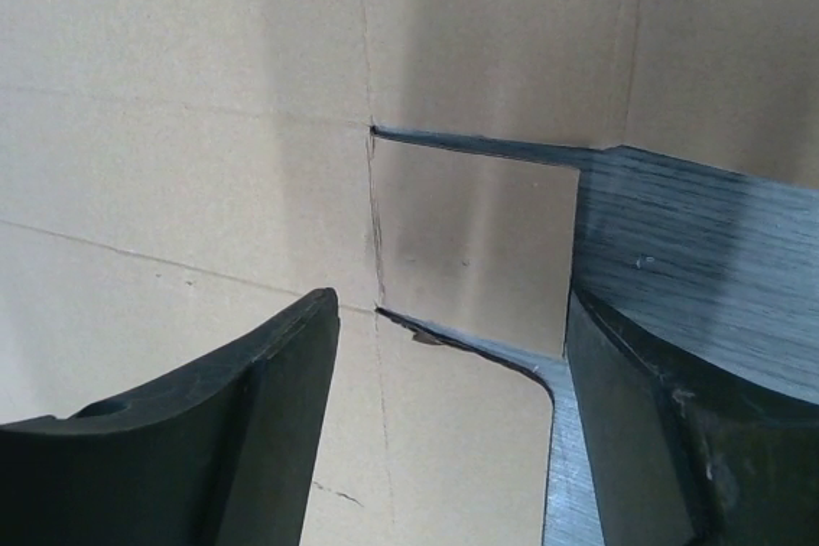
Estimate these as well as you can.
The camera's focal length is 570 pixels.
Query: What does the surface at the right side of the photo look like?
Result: It is a grey-blue surface with a streaky, wood-like grain.
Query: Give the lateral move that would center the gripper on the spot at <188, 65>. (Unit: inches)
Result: 3.1 inches left
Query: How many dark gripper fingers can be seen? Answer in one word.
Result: Two
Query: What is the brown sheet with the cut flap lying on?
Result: The brown sheet is lying on a grey surface with a wood-like grain.
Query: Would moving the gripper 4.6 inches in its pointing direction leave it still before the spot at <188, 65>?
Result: no
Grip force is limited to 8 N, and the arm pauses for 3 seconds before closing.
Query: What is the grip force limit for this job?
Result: The grip force limit is 8 N.
